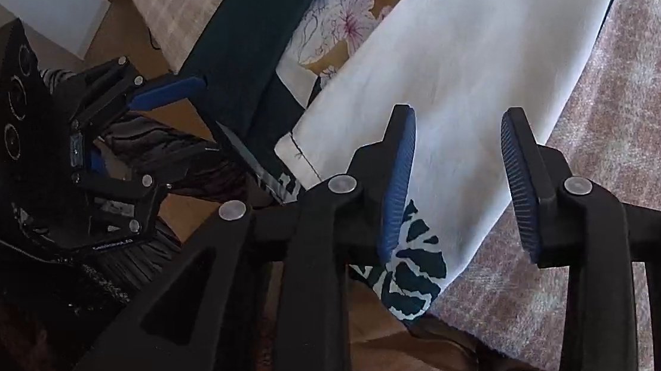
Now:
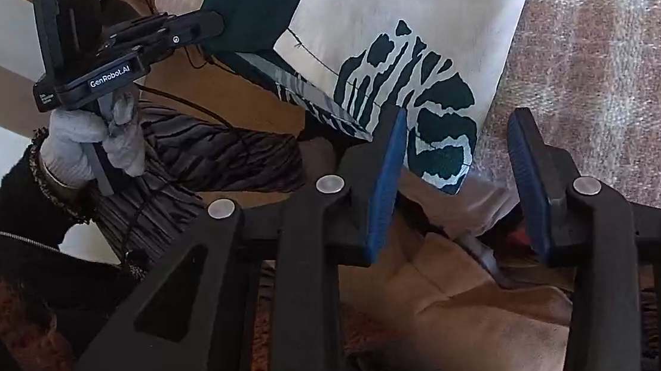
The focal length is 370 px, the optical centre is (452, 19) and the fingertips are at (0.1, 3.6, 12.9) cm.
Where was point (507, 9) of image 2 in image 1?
[490, 213]
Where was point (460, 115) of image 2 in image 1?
[431, 281]
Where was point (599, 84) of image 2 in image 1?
[535, 284]
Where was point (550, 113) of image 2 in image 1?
[494, 290]
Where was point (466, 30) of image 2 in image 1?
[454, 218]
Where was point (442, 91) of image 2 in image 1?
[423, 257]
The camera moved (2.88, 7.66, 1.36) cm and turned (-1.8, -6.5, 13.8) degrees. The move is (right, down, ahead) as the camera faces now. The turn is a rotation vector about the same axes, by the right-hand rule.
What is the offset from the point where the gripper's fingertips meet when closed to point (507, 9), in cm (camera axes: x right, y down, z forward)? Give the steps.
Same point in image 1: (490, 213)
Lens distortion: too large to triangulate
Depth by eye ≈ 13.3 cm
Right of the camera = (x - centre x) × depth / focal length = (507 - 452) × 13.3 / 370 = 2.0 cm
Down from the camera = (y - centre y) × depth / focal length = (9 - 19) × 13.3 / 370 = -0.4 cm
Offset = (right, down, depth) - fingertips = (2.0, -0.4, 13.3) - (0.1, 3.6, 12.9) = (1.9, -4.0, 0.4) cm
Between the fingers? no
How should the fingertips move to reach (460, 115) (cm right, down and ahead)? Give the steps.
Same point in image 1: (431, 281)
Lens distortion: too large to triangulate
Depth by eye ≈ 12.5 cm
Right of the camera = (x - centre x) × depth / focal length = (460 - 452) × 12.5 / 370 = 0.3 cm
Down from the camera = (y - centre y) × depth / focal length = (115 - 19) × 12.5 / 370 = 3.2 cm
Offset = (right, down, depth) - fingertips = (0.3, 3.2, 12.5) - (0.1, 3.6, 12.9) = (0.2, -0.4, -0.4) cm
Between the fingers? yes
